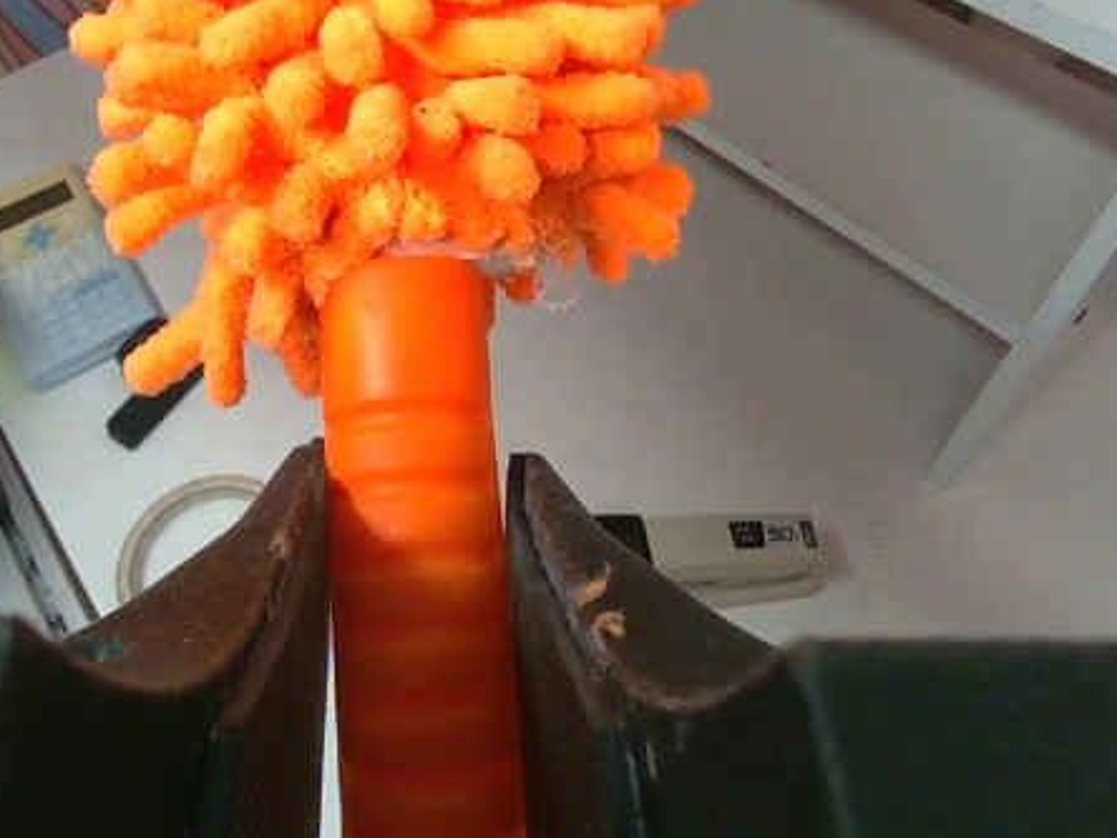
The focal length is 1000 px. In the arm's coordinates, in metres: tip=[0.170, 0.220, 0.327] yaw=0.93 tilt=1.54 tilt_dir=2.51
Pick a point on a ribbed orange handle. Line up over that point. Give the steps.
Ribbed orange handle: at (431, 753)
Where the gripper would land: (432, 466)
Error right in the picture ≈ 0.002 m
Error up in the picture ≈ -0.046 m
Picture right, in the arm's axes = (cos(yaw), sin(yaw)) = (cos(0.93), sin(0.93)) = (0.598, 0.802)
Picture up, in the arm's axes = (-sin(yaw), cos(yaw)) = (-0.802, 0.598)
Move = error right × picture right + error up × picture up = 0.002 × (0.598, 0.802) + (-0.046) × (-0.802, 0.598) = (0.038, -0.026) m
Target = tip + move = (0.170, 0.220) + (0.038, -0.026) = (0.208, 0.194) m
Distance to move = √(0.038² + (-0.026)²) = 0.046 m
Lined up already (within 0.02 m)? 0.046 ≥ 0.02, so no
